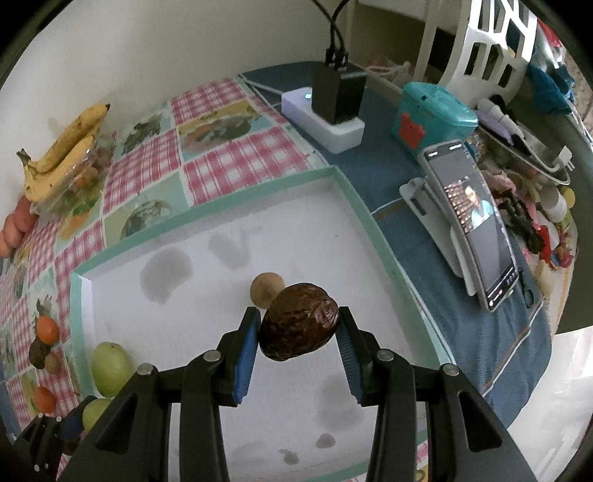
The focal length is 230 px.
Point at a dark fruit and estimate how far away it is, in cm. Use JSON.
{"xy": [299, 322], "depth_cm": 9.6}
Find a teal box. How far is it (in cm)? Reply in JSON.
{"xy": [431, 116], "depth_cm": 17.0}
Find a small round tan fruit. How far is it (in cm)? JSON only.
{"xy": [266, 285], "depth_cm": 15.2}
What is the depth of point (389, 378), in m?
0.06
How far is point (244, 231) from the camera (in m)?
0.19
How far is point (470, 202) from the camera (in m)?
0.16
